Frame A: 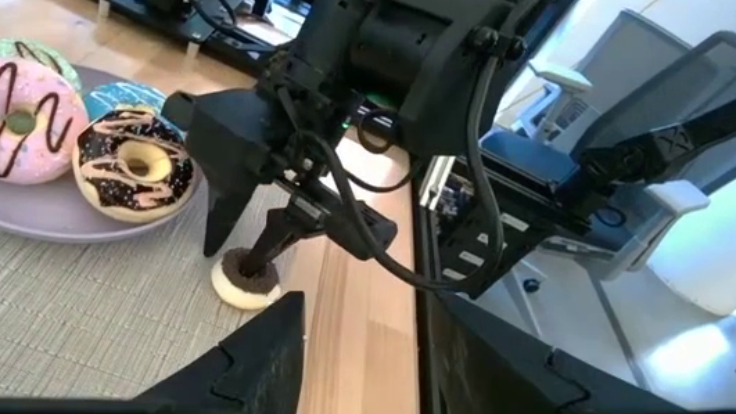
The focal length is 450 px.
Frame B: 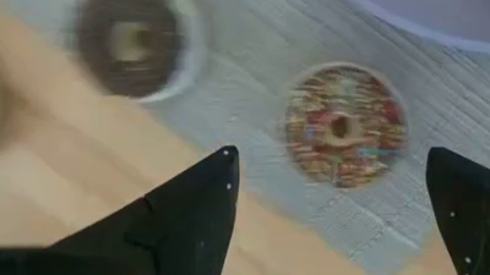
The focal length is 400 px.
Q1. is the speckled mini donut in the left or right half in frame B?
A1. Right.

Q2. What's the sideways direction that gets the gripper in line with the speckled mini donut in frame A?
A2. Left.

